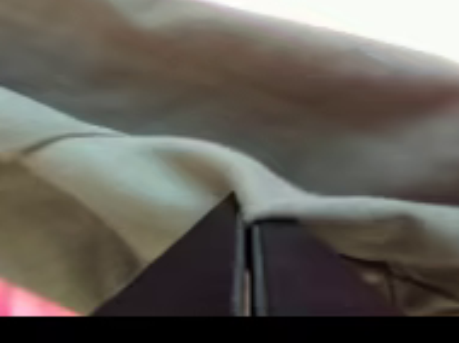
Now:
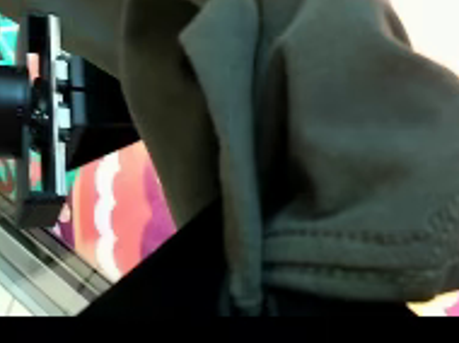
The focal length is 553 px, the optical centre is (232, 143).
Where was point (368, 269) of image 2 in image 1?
moved
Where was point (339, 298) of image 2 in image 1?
on the gripper
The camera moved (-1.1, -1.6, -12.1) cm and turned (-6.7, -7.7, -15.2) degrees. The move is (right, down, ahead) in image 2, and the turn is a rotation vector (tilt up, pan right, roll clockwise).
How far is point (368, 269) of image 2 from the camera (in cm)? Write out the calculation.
In image 1: it moved, so can't triangulate
Depth ~ 9.8 cm
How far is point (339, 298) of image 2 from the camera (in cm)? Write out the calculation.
In image 1: it moves with the camera, so can't triangulate
Depth ~ 10.1 cm
